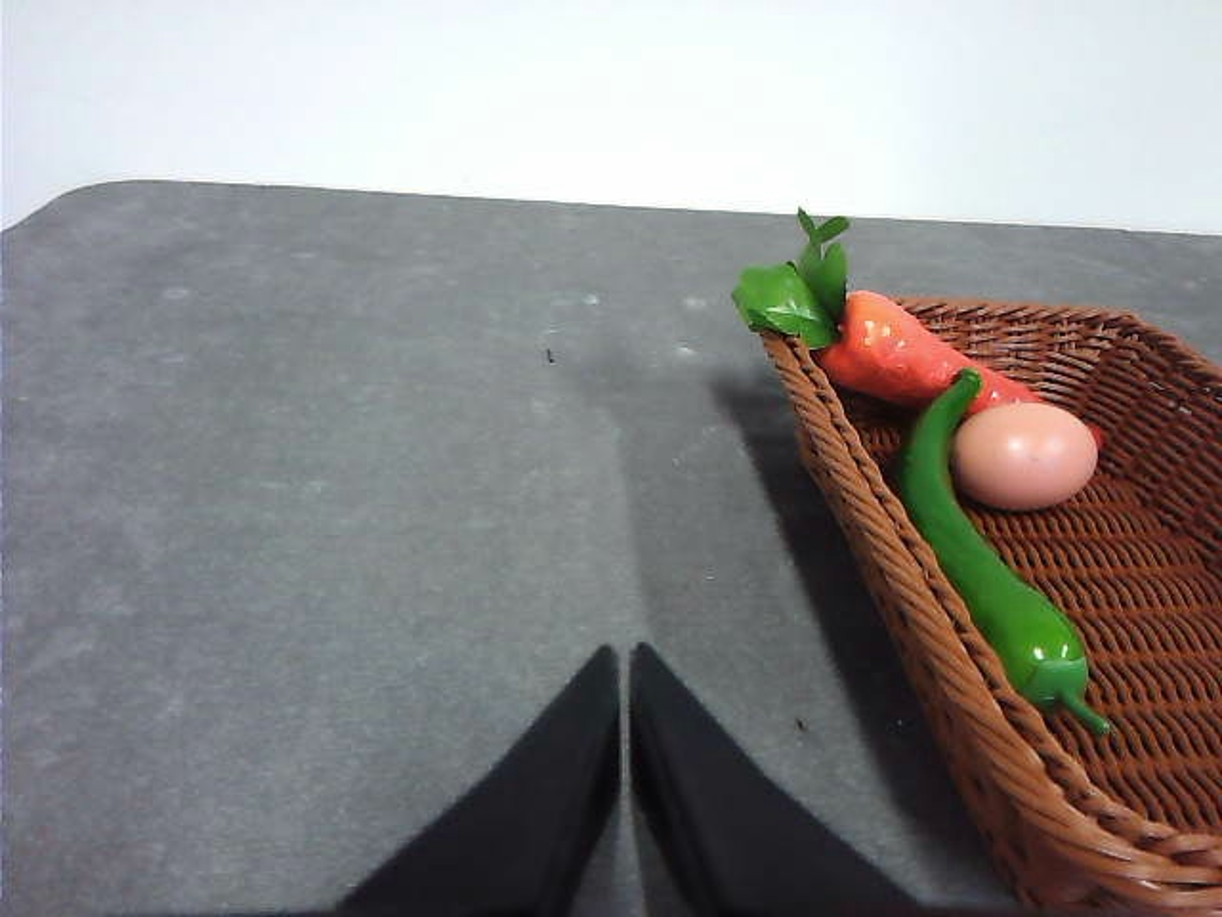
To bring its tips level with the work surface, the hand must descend 128 mm.
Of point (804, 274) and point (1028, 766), point (1028, 766) is lower.
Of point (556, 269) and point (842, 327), point (556, 269) is lower.
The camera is 220 mm above the work surface.
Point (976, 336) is 53 mm above the work surface.
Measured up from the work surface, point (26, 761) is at 0 mm.
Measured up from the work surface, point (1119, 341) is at 56 mm.
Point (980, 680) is 66 mm above the work surface.
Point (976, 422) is 48 mm above the work surface.
